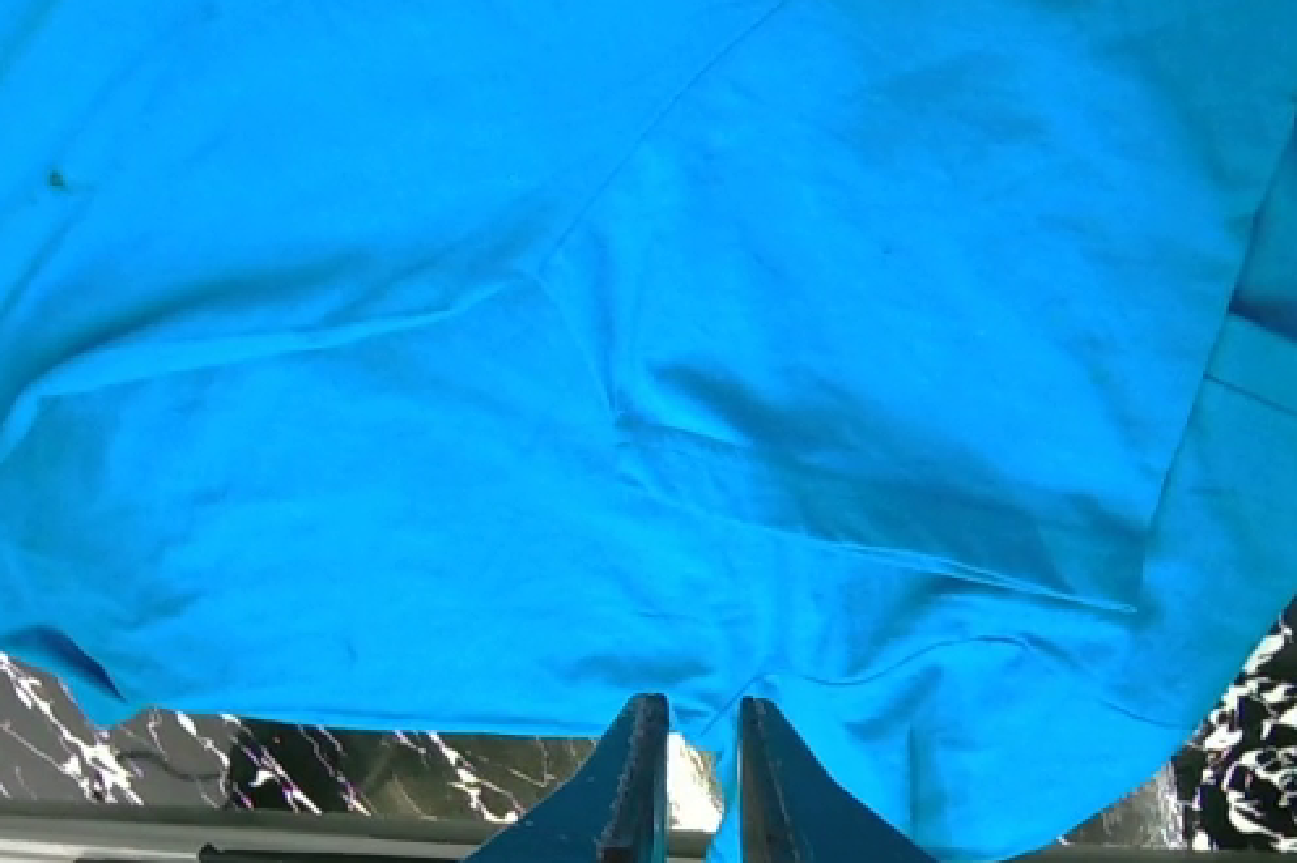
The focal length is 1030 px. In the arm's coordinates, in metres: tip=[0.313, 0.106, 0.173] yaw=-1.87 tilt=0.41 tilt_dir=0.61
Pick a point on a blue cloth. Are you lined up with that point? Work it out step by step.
Blue cloth: pixel (885, 338)
Going straight down, the gripper lands at: (895, 334)
Error right in the image ≈ -0.003 m
Error up in the image ≈ -0.001 m
Image right, in the arm's axes = (cos(yaw), sin(yaw)) = (cos(-1.87), sin(-1.87)) = (-0.295, -0.956)
Image up, in the arm's axes = (-sin(yaw), cos(yaw)) = (0.956, -0.295)
Move = error right * image right + error up * image up = -0.003 * (-0.295, -0.956) + (-0.001) * (0.956, -0.295) = (0.000, 0.003) m
Target = tip + move = (0.313, 0.106) + (0.000, 0.003) = (0.313, 0.109) m
Length of the move = sqrt(0.000^2 + 0.003^2) = 0.003 m
Lined up (within 0.02 m)? 0.003 < 0.02, so yes
